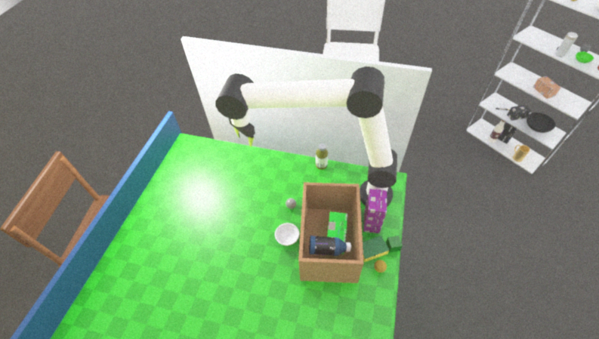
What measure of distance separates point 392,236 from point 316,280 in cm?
31.8

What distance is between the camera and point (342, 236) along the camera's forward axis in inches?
48.06

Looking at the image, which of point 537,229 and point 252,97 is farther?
point 537,229

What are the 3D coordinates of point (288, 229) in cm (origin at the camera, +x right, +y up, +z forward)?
(-3.8, -22.7, 131.8)

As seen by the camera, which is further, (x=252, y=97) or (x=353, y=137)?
(x=353, y=137)

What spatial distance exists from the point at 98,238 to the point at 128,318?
307 millimetres

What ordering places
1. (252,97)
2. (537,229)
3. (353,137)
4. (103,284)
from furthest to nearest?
(537,229), (353,137), (103,284), (252,97)

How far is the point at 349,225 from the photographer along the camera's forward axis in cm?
133.0

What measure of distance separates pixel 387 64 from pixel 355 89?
21.18 inches

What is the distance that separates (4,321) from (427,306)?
245.3cm

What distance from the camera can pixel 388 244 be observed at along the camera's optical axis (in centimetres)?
125.3

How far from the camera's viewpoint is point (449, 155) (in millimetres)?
2677

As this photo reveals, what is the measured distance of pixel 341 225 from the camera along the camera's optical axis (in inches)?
49.14

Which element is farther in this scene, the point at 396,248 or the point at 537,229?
the point at 537,229

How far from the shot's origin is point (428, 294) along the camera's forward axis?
203.8 cm

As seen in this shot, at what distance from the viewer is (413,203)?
95.37 inches

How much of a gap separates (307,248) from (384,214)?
0.305 metres

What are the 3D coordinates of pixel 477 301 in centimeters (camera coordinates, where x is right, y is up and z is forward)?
(104.2, -77.0, 200.5)

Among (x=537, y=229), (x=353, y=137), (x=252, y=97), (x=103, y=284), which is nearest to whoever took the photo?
(x=252, y=97)

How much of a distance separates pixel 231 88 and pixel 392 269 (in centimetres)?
82.4

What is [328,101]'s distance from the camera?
1.013m

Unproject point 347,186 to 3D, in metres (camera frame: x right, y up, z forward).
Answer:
(0.176, -0.062, 1.243)

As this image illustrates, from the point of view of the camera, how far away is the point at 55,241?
233.0 cm
